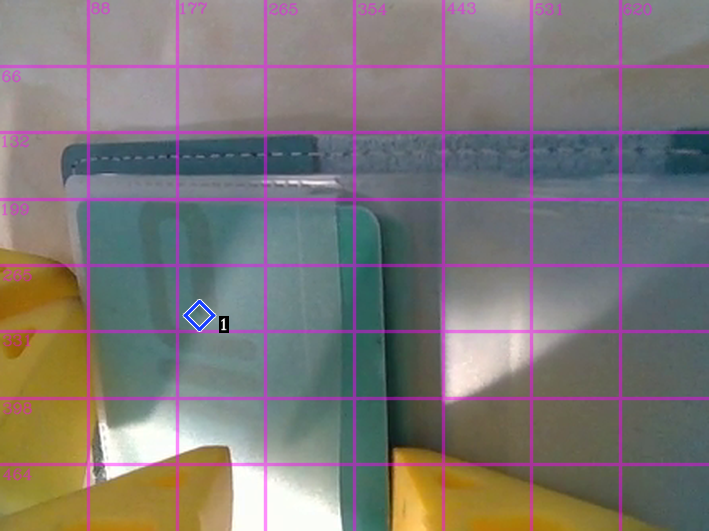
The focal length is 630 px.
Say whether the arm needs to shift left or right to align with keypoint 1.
left
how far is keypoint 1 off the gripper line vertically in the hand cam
up 0.7 inches
